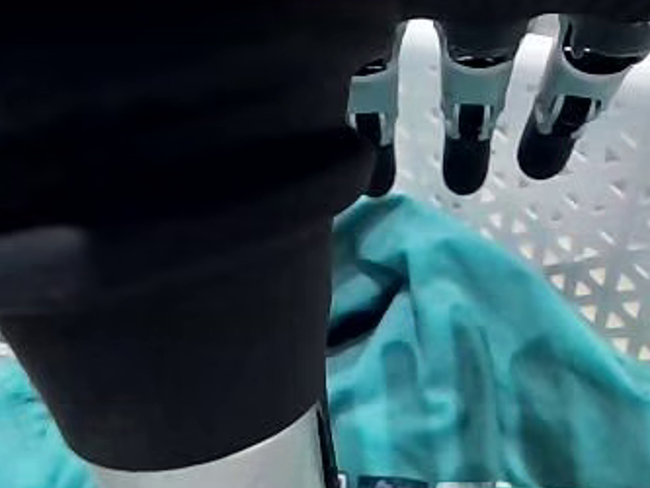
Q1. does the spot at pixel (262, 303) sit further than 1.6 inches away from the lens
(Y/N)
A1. Y

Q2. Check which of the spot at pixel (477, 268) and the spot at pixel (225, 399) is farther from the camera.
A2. The spot at pixel (477, 268)

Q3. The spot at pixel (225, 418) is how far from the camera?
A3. 2.5 inches

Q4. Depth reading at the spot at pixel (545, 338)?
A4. 7.6 inches

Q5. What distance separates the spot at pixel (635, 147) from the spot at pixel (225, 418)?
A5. 6.3 inches

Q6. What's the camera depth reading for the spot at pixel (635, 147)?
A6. 6.9 inches

